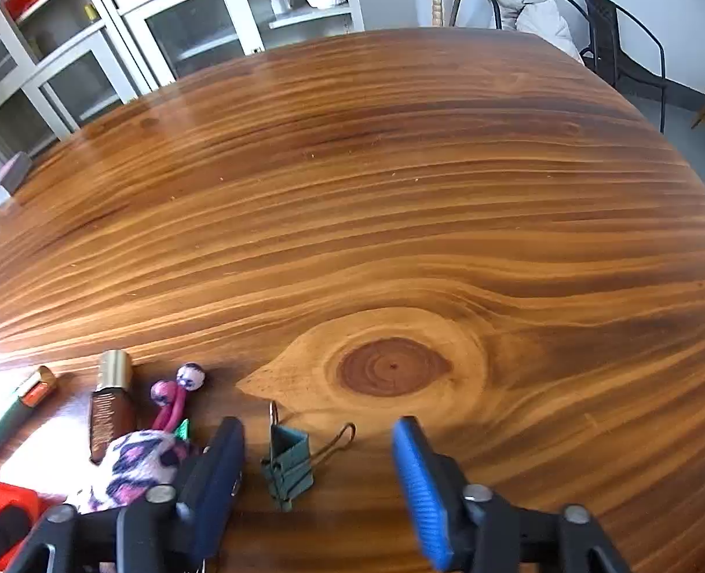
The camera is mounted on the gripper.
### Give the depth of the surface at (x=321, y=68) relative to the camera.
About 0.323 metres

### Which object, the surface at (x=310, y=216) or the surface at (x=167, y=128), has more distance to the camera?
The surface at (x=167, y=128)

### I need to know if the surface at (x=146, y=153) is closer than 0.5 metres to the camera.
Yep

### What depth would a depth sensor at the camera report for the surface at (x=71, y=441)?
About 0.136 metres

### Camera-to-surface at (x=543, y=141) range?
About 0.221 metres

